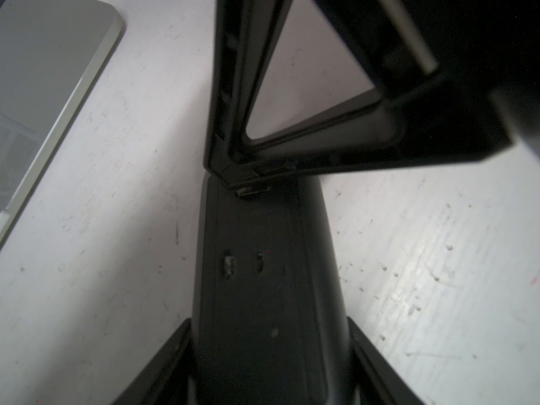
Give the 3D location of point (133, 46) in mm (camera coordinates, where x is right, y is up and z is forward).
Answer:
(-84, 90, 137)

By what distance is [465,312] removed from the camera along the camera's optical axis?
9.5 centimetres

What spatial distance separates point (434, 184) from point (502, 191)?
0.027 meters

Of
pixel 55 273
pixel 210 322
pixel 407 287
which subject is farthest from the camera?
pixel 55 273

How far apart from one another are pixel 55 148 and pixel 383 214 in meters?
0.185

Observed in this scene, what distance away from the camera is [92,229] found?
0.399 feet

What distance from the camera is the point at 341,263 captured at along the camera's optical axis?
103mm

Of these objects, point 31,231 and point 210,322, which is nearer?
point 210,322

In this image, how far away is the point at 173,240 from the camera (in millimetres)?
115

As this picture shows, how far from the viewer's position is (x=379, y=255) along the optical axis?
0.334 ft

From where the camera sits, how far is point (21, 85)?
140 millimetres

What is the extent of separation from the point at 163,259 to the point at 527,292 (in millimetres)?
159

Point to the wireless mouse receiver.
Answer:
[252,191]

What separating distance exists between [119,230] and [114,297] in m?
0.031

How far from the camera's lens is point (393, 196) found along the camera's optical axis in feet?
0.344

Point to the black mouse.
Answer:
(264,266)

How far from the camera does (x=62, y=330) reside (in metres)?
0.115

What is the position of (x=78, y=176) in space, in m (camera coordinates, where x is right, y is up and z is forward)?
(-0.109, 0.014, 0.128)

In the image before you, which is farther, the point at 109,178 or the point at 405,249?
the point at 109,178
